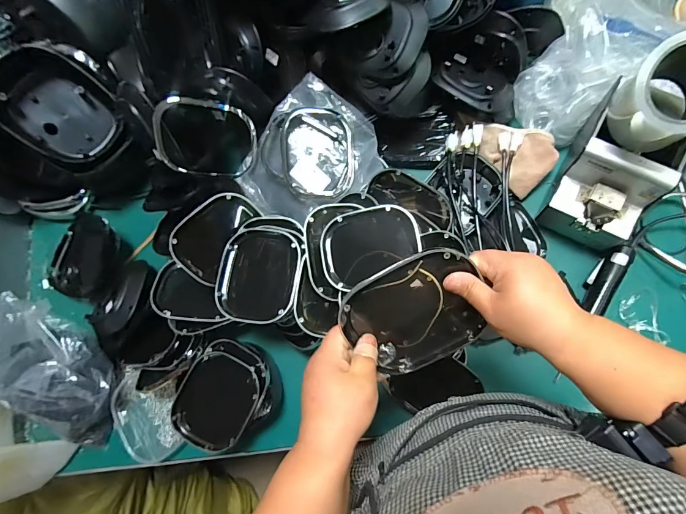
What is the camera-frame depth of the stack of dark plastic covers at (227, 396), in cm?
54.9
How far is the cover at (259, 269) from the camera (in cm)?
51.8
